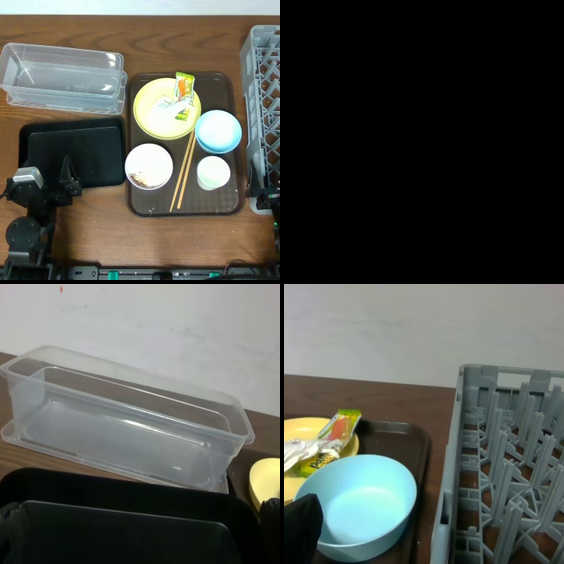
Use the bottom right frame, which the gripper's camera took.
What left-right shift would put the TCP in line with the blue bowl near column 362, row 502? 9.1cm to the left
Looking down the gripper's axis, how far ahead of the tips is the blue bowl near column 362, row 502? 15.3cm
